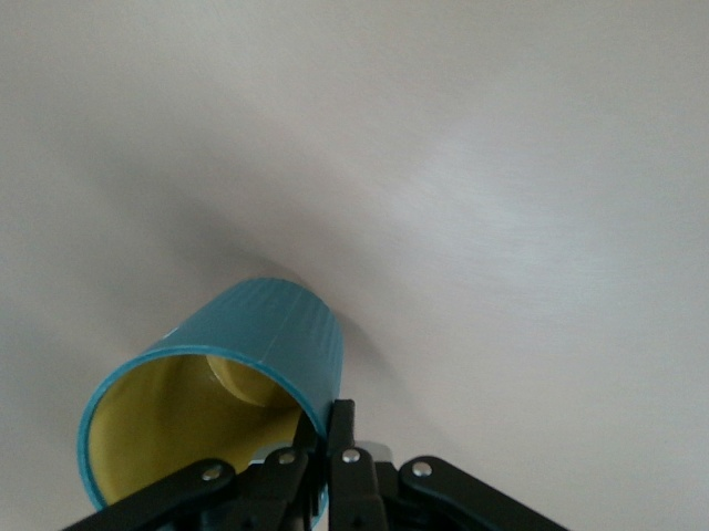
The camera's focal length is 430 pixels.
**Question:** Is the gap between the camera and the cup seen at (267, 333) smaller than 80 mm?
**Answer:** No.

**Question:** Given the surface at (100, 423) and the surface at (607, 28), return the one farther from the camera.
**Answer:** The surface at (607, 28) is further.

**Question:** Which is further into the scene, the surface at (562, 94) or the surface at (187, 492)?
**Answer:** The surface at (562, 94) is deeper.

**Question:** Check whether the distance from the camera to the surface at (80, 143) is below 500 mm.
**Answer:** Yes.

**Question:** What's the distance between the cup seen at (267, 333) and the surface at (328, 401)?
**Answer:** Around 32 mm, point to point.

